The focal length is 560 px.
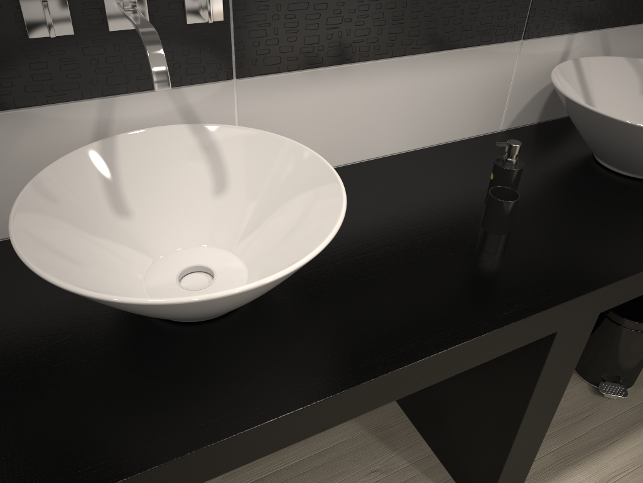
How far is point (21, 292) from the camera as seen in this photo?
1.05 m

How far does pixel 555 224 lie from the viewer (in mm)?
1319

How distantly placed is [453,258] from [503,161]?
0.24m

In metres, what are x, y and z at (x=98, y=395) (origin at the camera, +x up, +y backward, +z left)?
(-0.27, -0.87, 0.35)

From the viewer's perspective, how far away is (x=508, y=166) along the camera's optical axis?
1.21m

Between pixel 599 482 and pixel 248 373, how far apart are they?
1.35 m

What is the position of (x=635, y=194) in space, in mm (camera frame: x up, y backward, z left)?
(74, -1448, -816)

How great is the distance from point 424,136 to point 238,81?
1.97 ft

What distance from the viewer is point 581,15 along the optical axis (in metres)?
1.63

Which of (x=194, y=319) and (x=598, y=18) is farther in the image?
(x=598, y=18)

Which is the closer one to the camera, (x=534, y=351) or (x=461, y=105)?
(x=534, y=351)

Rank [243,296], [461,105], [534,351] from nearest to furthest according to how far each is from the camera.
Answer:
[243,296], [534,351], [461,105]

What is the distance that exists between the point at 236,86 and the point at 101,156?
34 centimetres

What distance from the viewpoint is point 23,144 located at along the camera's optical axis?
110cm

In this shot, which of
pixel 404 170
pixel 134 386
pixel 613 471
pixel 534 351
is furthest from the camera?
pixel 613 471

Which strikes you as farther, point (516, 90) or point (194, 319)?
point (516, 90)

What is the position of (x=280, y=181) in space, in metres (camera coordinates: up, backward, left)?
(0.08, -1.13, 0.08)

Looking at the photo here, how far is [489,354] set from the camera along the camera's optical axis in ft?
3.48

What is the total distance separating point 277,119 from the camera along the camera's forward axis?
134 cm

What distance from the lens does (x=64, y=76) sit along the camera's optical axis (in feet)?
3.52

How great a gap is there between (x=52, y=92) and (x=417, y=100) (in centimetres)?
90

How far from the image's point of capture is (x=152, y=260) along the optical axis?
3.64 ft

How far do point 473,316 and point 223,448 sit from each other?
512mm
